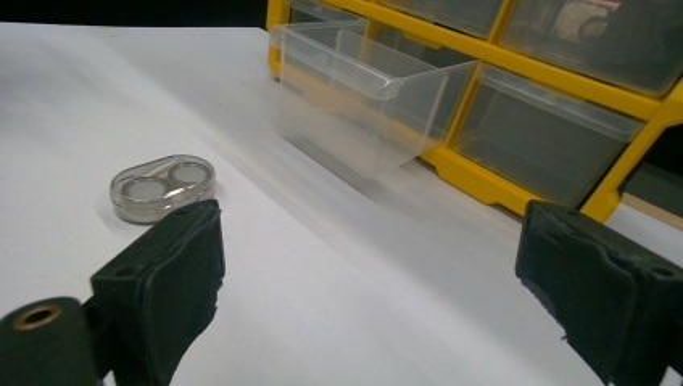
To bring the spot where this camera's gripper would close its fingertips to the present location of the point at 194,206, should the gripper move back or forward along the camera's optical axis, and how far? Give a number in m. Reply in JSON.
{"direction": "back", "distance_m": 0.024}

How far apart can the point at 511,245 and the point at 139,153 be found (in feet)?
0.966

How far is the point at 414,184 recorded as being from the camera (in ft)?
1.019

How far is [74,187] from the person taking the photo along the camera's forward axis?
0.228m

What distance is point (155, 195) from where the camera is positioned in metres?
0.209

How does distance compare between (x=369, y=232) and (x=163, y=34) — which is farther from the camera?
(x=163, y=34)

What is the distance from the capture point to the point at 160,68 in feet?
1.353

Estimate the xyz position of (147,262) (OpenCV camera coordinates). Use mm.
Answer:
(-35, 13, 64)

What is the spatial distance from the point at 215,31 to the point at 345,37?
36.5 centimetres

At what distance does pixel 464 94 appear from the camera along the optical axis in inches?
11.66

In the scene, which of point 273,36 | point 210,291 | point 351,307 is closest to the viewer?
point 210,291

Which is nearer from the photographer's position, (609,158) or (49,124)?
(609,158)

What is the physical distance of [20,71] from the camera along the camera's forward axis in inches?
13.28

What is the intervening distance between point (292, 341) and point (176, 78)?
349mm

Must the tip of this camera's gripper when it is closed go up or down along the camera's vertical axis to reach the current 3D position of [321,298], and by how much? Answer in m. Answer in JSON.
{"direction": "down", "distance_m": 0.052}

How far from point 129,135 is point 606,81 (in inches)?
14.12

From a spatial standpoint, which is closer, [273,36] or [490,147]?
[273,36]

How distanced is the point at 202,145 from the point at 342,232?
0.147 metres

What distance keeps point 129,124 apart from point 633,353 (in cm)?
34.6

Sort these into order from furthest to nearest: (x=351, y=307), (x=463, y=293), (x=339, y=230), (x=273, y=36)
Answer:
(x=273, y=36)
(x=339, y=230)
(x=463, y=293)
(x=351, y=307)

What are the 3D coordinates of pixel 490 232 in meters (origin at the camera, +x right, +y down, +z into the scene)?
(0.117, 0.031, 0.274)

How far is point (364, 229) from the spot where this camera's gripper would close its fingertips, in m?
0.138

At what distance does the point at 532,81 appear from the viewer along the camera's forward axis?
261 mm

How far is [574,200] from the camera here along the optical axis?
267 mm

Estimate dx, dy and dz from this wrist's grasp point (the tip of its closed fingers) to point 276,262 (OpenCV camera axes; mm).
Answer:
(-47, 35, 96)

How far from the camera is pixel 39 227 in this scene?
0.197m

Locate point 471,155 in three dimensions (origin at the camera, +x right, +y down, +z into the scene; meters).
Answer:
(0.117, -0.034, 0.315)
